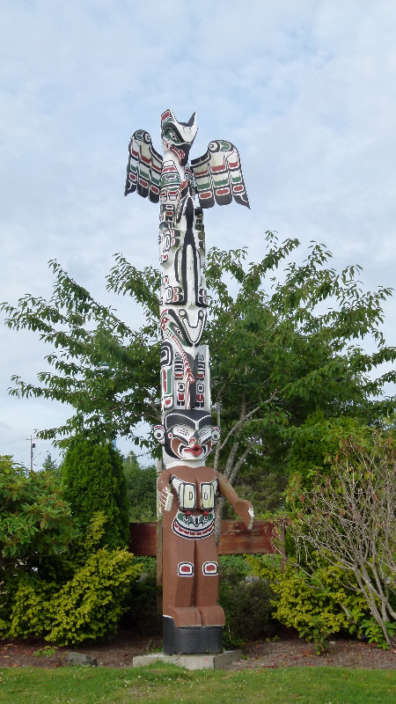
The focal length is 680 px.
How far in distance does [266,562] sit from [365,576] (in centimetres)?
181

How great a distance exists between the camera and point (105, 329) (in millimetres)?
11656

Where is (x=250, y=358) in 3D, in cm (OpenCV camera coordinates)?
(90, 11, 1177)

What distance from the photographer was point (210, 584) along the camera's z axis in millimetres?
8969

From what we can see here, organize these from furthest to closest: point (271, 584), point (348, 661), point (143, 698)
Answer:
point (271, 584), point (348, 661), point (143, 698)

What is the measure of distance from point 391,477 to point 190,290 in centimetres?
398

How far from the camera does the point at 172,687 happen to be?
7.16m

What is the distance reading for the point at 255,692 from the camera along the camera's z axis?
682 centimetres

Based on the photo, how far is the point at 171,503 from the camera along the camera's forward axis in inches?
342

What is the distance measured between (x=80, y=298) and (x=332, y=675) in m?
7.59

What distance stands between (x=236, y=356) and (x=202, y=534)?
3600mm

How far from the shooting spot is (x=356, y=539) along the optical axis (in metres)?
9.08

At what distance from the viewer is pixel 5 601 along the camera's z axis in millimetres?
9812

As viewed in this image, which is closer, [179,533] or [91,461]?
[179,533]

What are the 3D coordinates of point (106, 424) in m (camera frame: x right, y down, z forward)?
(-1.61, 1.28, 12.06)

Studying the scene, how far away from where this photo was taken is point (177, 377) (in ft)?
32.2

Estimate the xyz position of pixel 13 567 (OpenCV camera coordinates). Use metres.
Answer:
(-2.68, 3.13, 9.93)

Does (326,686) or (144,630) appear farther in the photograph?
(144,630)

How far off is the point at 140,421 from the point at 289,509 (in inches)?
140

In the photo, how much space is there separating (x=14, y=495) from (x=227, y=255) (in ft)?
21.2

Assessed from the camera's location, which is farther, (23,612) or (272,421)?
(272,421)

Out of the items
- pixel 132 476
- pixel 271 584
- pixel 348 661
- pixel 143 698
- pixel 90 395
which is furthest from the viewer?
pixel 132 476

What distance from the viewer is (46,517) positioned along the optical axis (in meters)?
9.22
